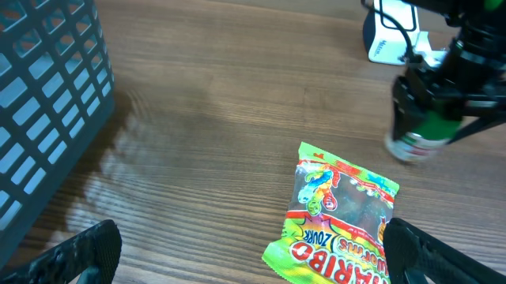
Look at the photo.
Query: Relative to my gripper, is the grey basket at (x=57, y=78) on the left or the right?
Result: left
Query: Looking at the wrist camera feed, what's the up/down separation between the grey basket at (x=57, y=78) and the gripper's pointing line?
Result: up 0.019 m
Query: How far ahead of your fingertips is the grey basket at (x=57, y=78), counting only the way the gripper faces?
Result: 0.180 m
